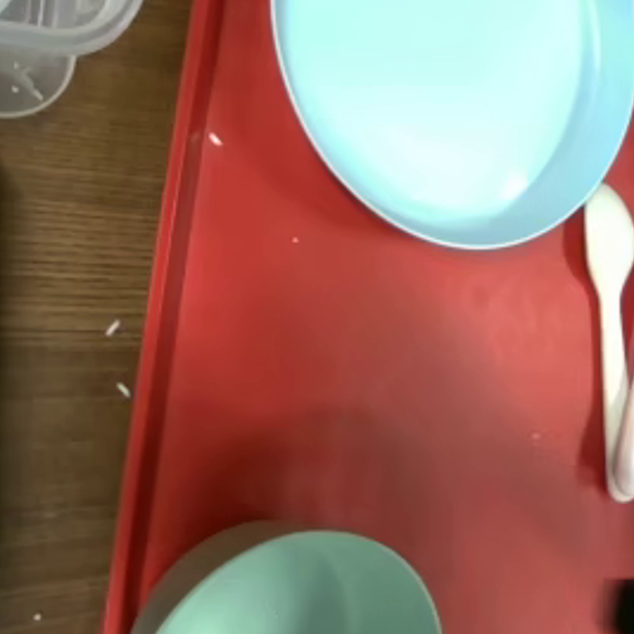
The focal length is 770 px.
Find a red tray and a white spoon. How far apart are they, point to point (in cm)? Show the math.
Red tray: pixel (371, 388), depth ≈ 32.1 cm
White spoon: pixel (609, 222), depth ≈ 36.9 cm
Difference across the image ≈ 13.6 cm
Depth difference = 36.9 − 32.1 = 4.8 cm
Straight-line distance = √(difference across the image² + depth difference²) = √(13.6² + 4.8²) = 14.4 cm
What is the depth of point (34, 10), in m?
0.25
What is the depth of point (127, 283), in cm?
27.6
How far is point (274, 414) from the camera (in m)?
0.30
